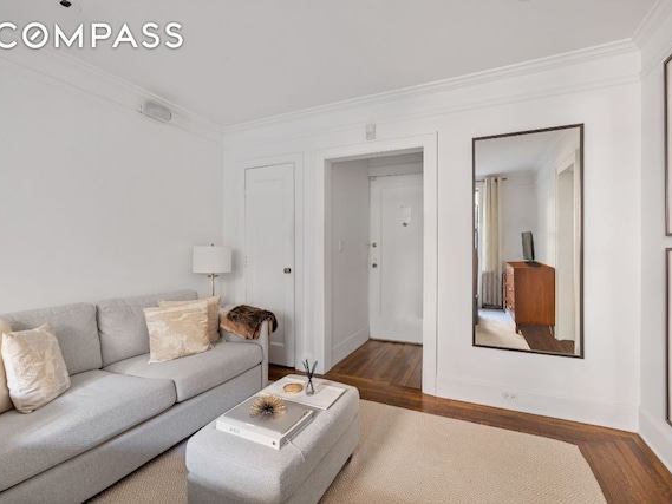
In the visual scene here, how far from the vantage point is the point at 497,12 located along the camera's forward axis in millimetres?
1813

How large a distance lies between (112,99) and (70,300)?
1.61m

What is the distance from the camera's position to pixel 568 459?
179 centimetres

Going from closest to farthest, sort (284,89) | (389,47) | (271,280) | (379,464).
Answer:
(379,464), (389,47), (284,89), (271,280)

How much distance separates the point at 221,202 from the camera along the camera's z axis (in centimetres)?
369

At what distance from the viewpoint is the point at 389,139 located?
9.33ft

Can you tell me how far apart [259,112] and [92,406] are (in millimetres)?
2748

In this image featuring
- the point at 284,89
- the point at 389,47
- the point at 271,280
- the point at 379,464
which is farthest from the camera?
the point at 271,280

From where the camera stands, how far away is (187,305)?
2.57 meters

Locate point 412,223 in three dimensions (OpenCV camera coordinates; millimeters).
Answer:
(1003, -367, 4056)

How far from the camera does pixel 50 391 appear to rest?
170 cm

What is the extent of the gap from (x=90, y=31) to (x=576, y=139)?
3379mm

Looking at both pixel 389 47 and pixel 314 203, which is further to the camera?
pixel 314 203

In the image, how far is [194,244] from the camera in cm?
335

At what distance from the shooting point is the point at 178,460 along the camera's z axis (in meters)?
1.89

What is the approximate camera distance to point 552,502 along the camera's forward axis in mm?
1507

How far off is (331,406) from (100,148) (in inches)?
103

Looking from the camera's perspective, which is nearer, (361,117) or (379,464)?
(379,464)

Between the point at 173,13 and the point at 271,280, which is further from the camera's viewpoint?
the point at 271,280

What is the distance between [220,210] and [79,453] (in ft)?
8.43

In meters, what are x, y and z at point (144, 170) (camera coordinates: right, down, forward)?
(-1.69, -0.73, 2.89)

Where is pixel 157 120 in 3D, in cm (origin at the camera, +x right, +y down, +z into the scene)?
(-164, -121, 299)

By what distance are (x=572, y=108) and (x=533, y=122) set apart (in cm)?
25
